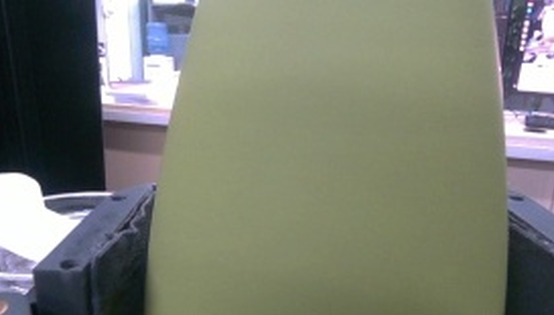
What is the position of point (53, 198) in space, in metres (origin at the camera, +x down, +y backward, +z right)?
(0.023, -0.242, -0.124)

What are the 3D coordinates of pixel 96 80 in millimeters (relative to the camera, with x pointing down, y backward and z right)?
(-233, -1340, -548)

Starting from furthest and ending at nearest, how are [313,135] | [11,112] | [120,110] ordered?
[120,110], [11,112], [313,135]

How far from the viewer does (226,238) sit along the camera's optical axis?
0.062 m

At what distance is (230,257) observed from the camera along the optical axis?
0.201 feet

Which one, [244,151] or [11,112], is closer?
[244,151]

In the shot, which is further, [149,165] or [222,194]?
[149,165]

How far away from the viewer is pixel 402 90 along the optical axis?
59 mm

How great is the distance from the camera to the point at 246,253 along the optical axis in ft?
0.199

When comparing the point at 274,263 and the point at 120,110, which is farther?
the point at 120,110

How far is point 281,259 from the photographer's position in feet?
0.196

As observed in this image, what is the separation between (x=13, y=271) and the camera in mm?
193

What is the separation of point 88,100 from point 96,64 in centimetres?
11.5

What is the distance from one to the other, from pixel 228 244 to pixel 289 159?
0.048 ft

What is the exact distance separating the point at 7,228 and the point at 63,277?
16.2 centimetres

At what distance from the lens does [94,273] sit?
0.217 feet

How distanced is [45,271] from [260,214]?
34 mm

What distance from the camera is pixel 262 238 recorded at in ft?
0.198

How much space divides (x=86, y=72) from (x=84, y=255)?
4.604 ft

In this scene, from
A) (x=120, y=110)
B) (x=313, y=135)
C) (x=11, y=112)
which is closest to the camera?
(x=313, y=135)

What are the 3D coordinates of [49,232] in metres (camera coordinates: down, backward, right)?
(0.036, -0.207, -0.108)

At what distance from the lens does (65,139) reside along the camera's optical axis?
137.9 centimetres

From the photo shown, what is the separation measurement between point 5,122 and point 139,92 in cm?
59.3
